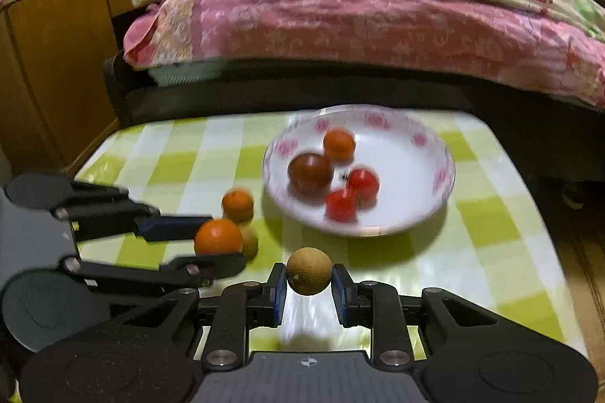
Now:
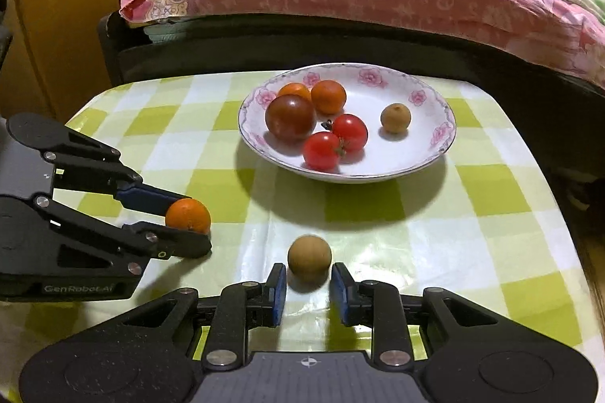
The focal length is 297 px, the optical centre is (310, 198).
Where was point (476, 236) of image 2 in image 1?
[474, 265]
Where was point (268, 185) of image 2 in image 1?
[296, 235]
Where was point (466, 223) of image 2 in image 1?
[466, 255]
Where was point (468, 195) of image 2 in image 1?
[466, 229]
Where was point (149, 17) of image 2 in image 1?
[155, 60]
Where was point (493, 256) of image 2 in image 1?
[488, 281]
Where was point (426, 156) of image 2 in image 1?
[431, 201]
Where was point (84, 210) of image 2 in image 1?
[124, 263]
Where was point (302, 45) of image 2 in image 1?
[308, 87]
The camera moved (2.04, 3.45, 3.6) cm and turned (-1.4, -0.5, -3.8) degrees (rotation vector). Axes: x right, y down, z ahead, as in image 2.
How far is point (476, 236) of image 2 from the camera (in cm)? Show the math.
Match in image 1: (474, 265)
Lens distortion: too large to triangulate
Depth ≈ 18.2 cm
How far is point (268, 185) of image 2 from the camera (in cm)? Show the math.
Match in image 1: (296, 235)
Lens distortion: small
Corrected for the turn = (296, 235) rotated by (1.4, 0.5, 3.8) degrees = (296, 227)
Parallax in y = 227 - 185 = 42 px
Pixels from centre = 227 - 198 = 29 px
Depth = (focal length × move down - pixels from centre × move ahead) / parallax = (297 × 3.45 - 29 × 3.6) / 42 = (1024.65 - 104.4) / 42 = 920.25 / 42 = 21.9 cm
